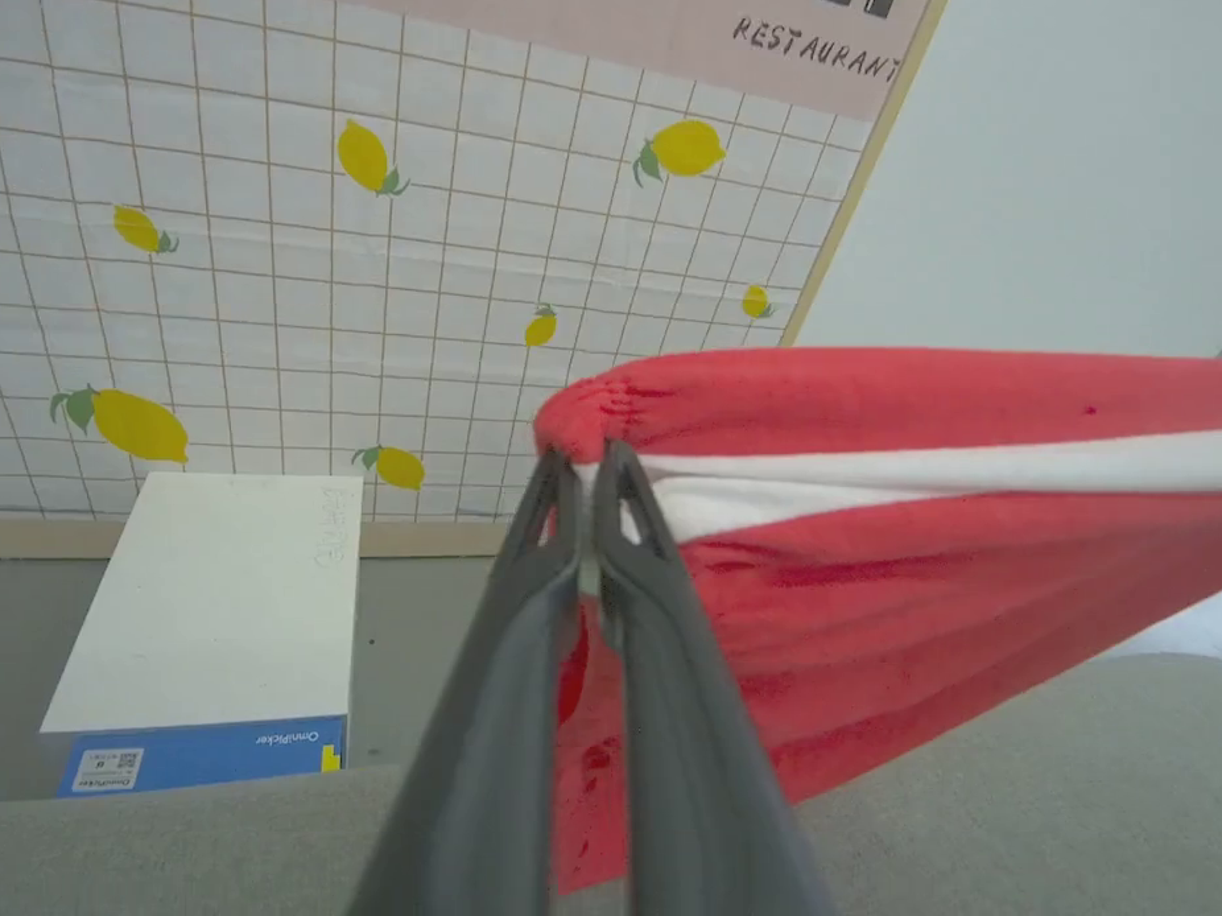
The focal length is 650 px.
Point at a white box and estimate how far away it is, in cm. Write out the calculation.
Location: (210, 614)
Edges: (79, 633), (352, 640)
Apparent span = √((352 - 79)² + (640 - 633)²) = 273 px
Actual span ≈ 22.3 cm
Distance from the camera = focal length × actual span / apparent span = 650 × 22.3 / 273 = 53.1 cm
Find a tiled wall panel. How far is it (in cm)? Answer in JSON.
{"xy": [251, 294], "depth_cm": 58.4}
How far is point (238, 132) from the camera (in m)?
0.504
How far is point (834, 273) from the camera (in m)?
0.761
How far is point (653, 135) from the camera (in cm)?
57.8
